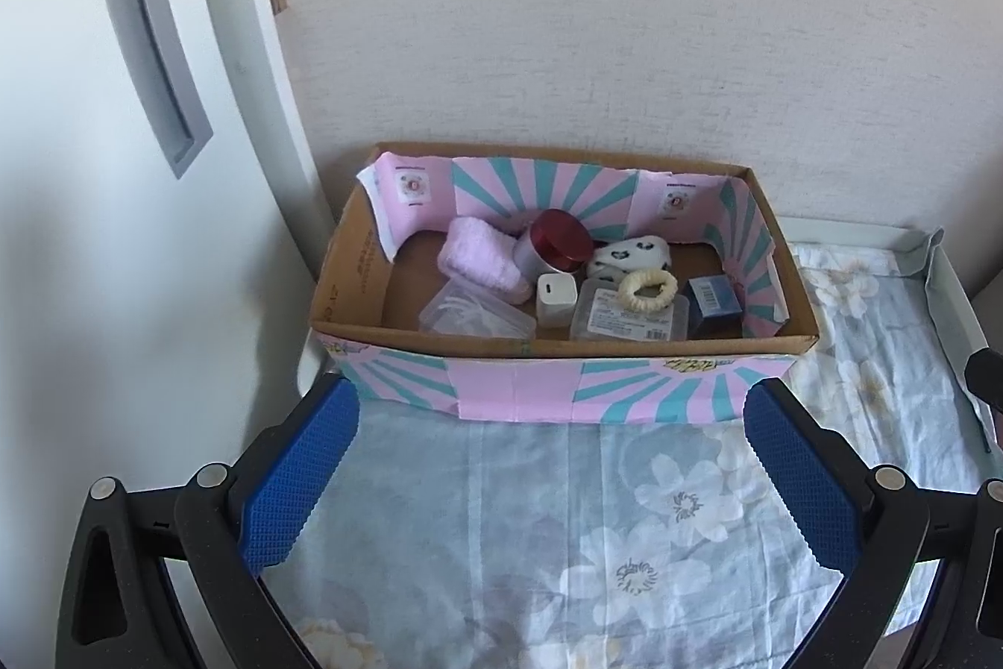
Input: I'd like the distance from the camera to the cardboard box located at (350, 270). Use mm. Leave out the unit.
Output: 303
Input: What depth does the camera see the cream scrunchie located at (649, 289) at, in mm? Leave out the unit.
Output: 369
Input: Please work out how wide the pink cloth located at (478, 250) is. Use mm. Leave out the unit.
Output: 68
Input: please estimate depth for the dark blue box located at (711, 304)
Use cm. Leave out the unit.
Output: 35.4
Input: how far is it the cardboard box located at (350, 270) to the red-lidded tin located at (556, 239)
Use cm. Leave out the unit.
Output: 16.3
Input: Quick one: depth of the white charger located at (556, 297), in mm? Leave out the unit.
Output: 350
